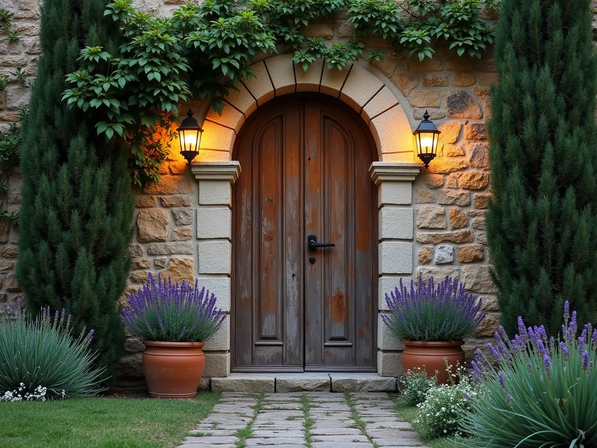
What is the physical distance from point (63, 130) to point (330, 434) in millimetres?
3259

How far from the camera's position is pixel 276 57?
6086 mm

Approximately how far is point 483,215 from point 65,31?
385 cm

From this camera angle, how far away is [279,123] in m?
6.36

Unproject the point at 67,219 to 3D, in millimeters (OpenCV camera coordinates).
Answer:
(-1824, -35, 5352)

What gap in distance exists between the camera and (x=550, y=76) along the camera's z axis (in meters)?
5.42

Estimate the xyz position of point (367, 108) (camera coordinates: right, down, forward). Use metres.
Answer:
(0.61, -1.03, 6.05)

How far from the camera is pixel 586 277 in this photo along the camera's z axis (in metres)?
5.16

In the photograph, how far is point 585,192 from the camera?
526 cm

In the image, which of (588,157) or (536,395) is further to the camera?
(588,157)

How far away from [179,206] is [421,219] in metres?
2.13

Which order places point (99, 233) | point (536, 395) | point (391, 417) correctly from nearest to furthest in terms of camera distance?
point (536, 395), point (391, 417), point (99, 233)

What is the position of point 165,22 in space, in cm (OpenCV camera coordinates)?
(-112, -170, 573)

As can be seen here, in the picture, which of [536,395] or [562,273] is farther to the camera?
[562,273]

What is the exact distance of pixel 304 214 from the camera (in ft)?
20.5

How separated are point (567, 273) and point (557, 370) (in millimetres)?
2370

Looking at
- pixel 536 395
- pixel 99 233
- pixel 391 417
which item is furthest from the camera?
pixel 99 233

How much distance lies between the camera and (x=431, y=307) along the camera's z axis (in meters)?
5.29

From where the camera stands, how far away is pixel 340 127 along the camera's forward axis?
20.8 ft

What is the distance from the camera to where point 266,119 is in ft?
20.8

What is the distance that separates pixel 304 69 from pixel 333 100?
0.58m

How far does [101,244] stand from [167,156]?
102cm

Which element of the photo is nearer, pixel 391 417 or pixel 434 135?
pixel 391 417
